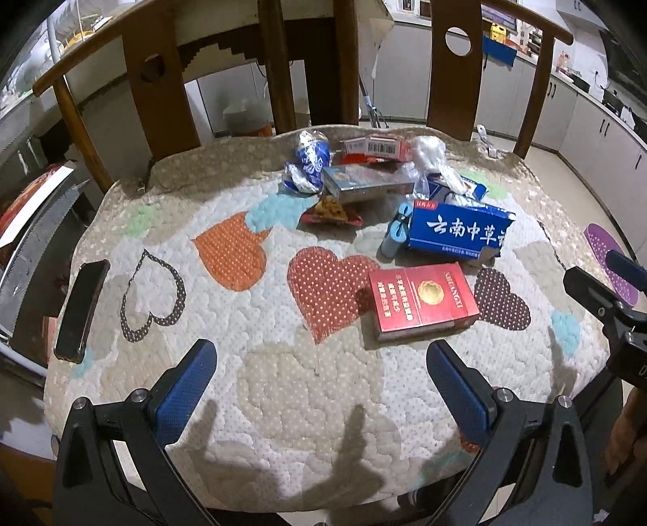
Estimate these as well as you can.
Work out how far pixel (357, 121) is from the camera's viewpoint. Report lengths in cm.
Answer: Close to 32.5 cm.
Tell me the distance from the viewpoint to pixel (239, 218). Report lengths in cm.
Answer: Somewhere near 29.3 cm.
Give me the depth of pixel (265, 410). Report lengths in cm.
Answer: It's about 16.4 cm away.
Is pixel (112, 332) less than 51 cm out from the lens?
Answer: Yes.
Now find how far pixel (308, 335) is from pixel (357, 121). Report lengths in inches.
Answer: Straight line: 12.2 in.
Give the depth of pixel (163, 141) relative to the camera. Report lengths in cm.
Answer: The depth is 29.6 cm.
